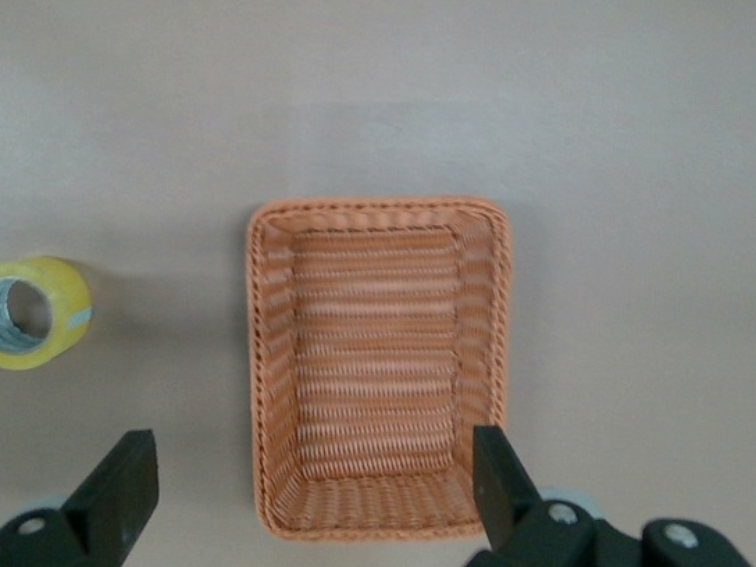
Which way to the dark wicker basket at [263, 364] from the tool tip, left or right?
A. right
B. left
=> B.
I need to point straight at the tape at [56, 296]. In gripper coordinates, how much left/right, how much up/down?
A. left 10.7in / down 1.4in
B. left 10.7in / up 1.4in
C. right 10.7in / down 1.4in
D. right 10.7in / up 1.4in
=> A.
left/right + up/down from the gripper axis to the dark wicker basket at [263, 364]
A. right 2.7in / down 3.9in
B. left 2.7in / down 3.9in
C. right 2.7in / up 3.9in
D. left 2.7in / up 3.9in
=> B.
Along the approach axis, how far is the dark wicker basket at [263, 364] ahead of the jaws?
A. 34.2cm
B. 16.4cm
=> A.
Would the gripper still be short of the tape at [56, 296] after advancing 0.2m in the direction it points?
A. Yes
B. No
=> A.
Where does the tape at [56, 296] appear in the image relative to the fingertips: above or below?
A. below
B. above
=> B.
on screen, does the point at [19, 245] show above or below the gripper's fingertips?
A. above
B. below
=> A.
